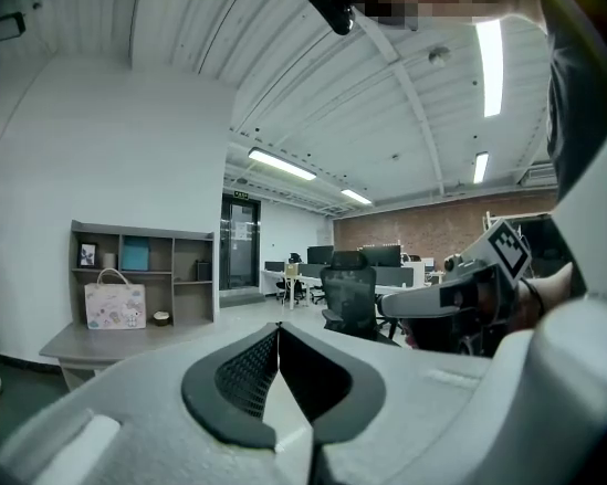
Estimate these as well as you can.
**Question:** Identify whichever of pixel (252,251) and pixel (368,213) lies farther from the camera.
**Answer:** pixel (368,213)

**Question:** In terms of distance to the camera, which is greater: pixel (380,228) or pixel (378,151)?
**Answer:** pixel (380,228)

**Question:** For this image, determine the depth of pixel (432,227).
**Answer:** 4.01 metres

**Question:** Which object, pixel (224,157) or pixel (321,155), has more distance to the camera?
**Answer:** pixel (321,155)

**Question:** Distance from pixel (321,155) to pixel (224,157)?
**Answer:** 1.98 metres

